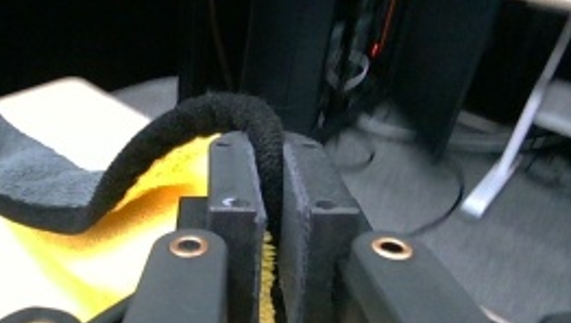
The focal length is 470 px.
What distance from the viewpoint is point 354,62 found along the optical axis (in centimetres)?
189.8

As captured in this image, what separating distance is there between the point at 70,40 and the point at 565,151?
194.1 centimetres

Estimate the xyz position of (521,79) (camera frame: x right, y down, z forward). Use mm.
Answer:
(962, -342, 2096)

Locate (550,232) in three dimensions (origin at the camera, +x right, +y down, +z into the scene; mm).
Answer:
(862, 230, 1720)

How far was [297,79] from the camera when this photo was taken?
5.545ft

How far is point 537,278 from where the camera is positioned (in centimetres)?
152.1

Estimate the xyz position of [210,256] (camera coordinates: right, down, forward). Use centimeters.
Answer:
(-1.1, 1.3, 6.6)

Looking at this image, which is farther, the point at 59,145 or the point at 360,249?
the point at 59,145

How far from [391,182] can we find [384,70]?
541mm

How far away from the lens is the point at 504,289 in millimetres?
1457

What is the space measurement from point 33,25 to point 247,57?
767 mm

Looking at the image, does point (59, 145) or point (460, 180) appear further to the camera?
point (460, 180)

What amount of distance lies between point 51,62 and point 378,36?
4.215 feet

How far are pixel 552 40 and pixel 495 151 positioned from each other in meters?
0.475

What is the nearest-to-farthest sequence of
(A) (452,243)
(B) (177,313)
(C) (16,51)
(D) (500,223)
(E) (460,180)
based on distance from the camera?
(B) (177,313), (C) (16,51), (A) (452,243), (D) (500,223), (E) (460,180)

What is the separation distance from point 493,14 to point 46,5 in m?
1.268

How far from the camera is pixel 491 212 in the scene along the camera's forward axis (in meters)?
1.761

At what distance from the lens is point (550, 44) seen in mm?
1969

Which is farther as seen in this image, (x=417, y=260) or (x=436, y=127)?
(x=436, y=127)

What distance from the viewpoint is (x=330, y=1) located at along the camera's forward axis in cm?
150.7

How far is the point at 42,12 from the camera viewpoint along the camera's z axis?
1195mm

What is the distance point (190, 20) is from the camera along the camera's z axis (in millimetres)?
1482

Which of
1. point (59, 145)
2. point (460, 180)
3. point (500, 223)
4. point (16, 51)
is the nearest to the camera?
point (59, 145)
